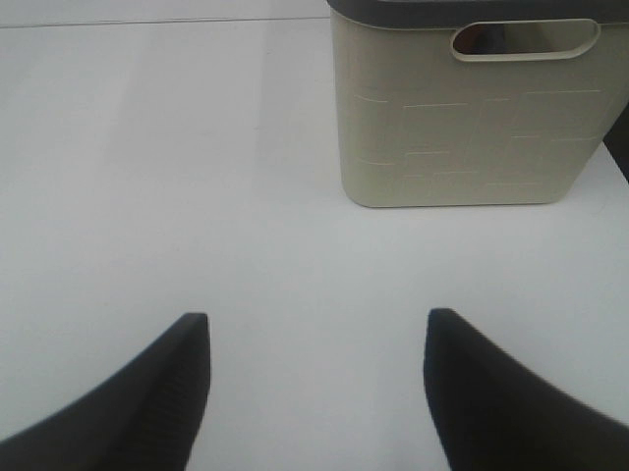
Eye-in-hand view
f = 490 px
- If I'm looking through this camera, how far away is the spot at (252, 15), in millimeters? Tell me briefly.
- The spot at (252, 15) appears at a camera distance of 703mm.
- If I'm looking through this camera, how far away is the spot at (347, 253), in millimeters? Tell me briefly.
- The spot at (347, 253) appears at a camera distance of 431mm.
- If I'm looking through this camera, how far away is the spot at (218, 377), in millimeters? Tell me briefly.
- The spot at (218, 377) appears at a camera distance of 361mm.
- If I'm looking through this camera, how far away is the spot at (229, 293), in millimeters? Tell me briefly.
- The spot at (229, 293) appears at a camera distance of 406mm.
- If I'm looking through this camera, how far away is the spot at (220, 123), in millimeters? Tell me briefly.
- The spot at (220, 123) appears at a camera distance of 551mm.
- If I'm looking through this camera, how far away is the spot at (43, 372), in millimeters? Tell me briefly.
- The spot at (43, 372) appears at a camera distance of 366mm.
